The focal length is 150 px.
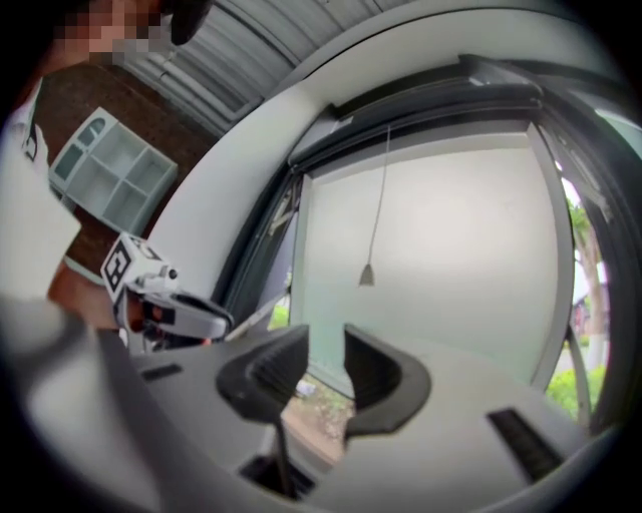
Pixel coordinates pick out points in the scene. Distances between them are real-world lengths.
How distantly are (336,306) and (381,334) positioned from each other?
0.548 ft

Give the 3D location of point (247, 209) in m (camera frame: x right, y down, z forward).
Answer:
(-0.278, -0.158, 0.505)

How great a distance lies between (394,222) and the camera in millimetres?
384

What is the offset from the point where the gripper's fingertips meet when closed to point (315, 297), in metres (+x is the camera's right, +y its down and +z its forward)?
(-0.023, 0.110, 0.437)

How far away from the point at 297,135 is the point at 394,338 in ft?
3.080

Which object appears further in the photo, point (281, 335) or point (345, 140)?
point (345, 140)

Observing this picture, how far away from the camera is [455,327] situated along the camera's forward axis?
10.12 inches

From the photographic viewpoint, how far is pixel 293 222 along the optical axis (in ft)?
1.961

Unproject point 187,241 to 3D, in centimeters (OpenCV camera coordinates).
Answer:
(-40.4, -3.3, 35.7)

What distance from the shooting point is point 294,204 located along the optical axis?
583mm

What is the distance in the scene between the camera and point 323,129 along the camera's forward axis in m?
0.751

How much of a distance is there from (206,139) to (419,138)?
76.58 inches

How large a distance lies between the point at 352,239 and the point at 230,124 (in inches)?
65.70

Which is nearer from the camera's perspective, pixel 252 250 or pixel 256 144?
pixel 252 250

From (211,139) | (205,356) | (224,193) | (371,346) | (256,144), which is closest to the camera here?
(205,356)

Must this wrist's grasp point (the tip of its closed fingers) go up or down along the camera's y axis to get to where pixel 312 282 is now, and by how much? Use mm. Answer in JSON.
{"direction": "down", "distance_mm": 57}

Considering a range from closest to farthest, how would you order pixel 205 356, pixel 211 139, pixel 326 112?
1. pixel 205 356
2. pixel 326 112
3. pixel 211 139

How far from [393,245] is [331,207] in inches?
10.57

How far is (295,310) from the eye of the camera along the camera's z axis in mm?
568

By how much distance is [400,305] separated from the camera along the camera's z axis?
0.350m

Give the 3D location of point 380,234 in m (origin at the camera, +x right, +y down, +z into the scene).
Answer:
(0.161, -0.051, 0.408)

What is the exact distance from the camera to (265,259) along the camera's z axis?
0.510 meters

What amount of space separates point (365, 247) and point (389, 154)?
0.993ft

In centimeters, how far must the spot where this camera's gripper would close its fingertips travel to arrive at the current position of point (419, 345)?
35.8

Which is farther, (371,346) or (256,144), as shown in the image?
(256,144)

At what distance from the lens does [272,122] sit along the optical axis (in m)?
0.536

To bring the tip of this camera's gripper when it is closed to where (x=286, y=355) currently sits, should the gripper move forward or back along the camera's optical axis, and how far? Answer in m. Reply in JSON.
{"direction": "back", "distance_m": 0.036}
